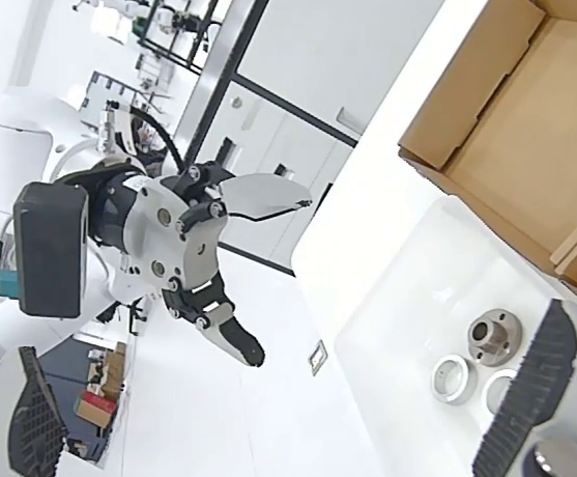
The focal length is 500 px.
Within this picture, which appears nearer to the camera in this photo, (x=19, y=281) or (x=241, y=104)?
(x=19, y=281)

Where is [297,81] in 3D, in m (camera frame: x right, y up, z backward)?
(0.005, 0.314, -1.080)

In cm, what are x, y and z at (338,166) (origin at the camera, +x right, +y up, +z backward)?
(9.7, 15.7, -117.9)

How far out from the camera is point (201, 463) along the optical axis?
2.861 m

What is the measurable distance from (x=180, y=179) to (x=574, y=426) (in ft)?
0.936

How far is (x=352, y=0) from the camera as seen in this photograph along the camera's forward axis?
1056 mm

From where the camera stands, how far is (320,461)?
1.806m

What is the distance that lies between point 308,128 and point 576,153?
70.9 centimetres

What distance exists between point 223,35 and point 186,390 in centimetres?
293.3

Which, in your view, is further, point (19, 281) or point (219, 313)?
point (219, 313)

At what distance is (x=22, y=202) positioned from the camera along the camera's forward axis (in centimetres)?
24.2

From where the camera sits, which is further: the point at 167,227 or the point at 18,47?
the point at 18,47

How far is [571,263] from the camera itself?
34.9 centimetres

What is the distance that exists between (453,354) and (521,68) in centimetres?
34.2

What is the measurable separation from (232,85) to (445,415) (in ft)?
2.588

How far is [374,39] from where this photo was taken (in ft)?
3.597

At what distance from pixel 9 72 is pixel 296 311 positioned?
5.296 metres

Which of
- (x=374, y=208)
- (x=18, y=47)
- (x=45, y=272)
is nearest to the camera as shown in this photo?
(x=45, y=272)

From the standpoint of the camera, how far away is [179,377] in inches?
150.62

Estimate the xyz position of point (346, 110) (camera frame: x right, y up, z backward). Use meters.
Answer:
(0.111, 0.270, -1.133)

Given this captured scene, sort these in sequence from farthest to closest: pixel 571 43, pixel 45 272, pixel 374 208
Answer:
pixel 374 208 → pixel 571 43 → pixel 45 272

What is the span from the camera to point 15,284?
266 mm

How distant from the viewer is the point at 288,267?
1234mm
